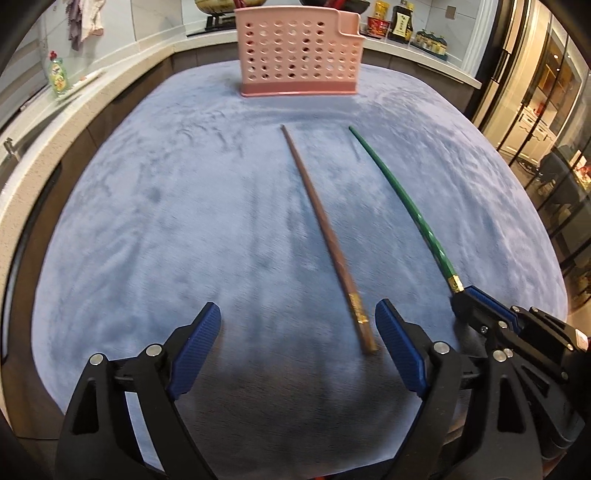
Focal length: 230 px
Which sits further from the lens, the spot at pixel <392, 201> or the spot at pixel <164, 371>?
spot at pixel <392, 201>
For this image, is the camera closer to the spot at pixel <172, 233> or not, when compared with the spot at pixel <276, 127>? Yes or no?
Yes.
If I'm looking through this camera, how far away is the spot at pixel <357, 144> in m? Number only.
0.229
Distance of the spot at pixel <117, 158> from the lens in m? Number only.
0.214
the camera and the spot at pixel <124, 284> less than 0.3 m apart? Yes or no?
Yes.
I need the actual distance from the spot at pixel <276, 127> to the spot at pixel <172, 233>, not the on-screen one. (in m) Number only.
0.166
